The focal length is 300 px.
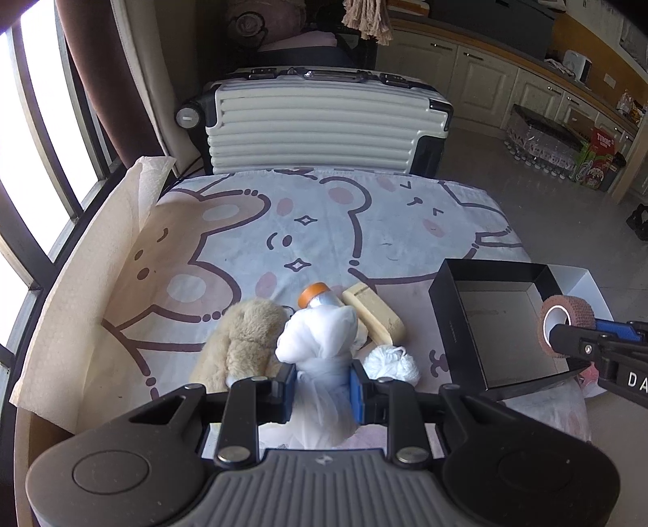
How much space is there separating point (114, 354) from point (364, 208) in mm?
474

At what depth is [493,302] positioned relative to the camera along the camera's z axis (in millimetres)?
417

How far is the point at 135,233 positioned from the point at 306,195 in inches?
12.76

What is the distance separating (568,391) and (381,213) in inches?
17.48

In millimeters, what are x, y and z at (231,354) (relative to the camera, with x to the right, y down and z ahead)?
(-87, 55, 273)

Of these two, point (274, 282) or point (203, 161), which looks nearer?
point (274, 282)

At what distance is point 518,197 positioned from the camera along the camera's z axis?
0.962 meters

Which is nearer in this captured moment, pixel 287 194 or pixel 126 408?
pixel 126 408

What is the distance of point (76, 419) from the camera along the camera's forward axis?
28.1 cm

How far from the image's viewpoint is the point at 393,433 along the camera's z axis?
68 millimetres

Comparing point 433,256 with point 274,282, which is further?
point 433,256

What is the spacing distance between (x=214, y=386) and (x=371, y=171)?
0.506m

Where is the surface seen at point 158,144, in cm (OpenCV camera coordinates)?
(-32.6, -30.1, 48.1)

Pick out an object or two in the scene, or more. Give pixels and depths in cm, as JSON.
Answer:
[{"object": "bear-print sheet", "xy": [324, 226], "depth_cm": 49.3}, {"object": "plush rabbit", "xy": [242, 340], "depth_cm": 28.8}]

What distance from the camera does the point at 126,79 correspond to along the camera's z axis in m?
0.333

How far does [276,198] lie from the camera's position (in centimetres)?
53.1

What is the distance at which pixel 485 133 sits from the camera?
128.1 cm

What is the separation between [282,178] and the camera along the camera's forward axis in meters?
0.561
